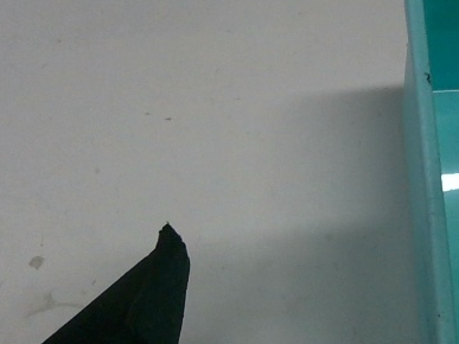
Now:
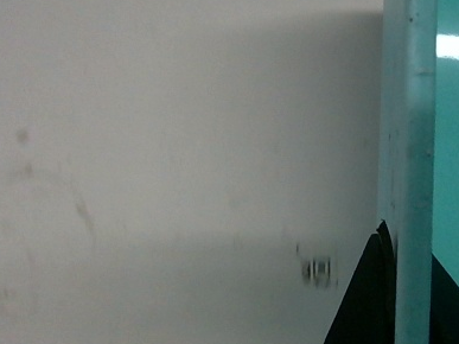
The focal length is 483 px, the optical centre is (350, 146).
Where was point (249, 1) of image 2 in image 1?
[246, 53]
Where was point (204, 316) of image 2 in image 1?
out of view
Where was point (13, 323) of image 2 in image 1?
out of view
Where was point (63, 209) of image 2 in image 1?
hidden
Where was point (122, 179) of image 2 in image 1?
hidden
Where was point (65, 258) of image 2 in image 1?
out of view
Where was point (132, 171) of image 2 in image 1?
hidden
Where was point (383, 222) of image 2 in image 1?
on the gripper
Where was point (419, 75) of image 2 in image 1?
moved
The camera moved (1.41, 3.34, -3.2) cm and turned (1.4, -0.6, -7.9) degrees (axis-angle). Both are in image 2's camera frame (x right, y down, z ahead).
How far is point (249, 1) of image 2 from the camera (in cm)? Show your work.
In image 1: (246, 53)
Lens distortion: small
Corrected for the turn = (246, 53) rotated by (-1.4, 0.6, 7.9) degrees = (265, 52)
Parallax in y = 52 - 1 = 51 px
Pixels from centre = 52 - 146 = -94 px
Depth = (focal length * move down - pixels from centre * move ahead) / parallax = (483 * 3.34 - (-94) * (-3.2)) / 51 = (1613.22 - 300.8) / 51 = 1312.42 / 51 = 25.7 cm
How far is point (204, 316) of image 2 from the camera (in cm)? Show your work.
In image 1: out of view, so can't triangulate
Depth by eye ~ 22.1 cm
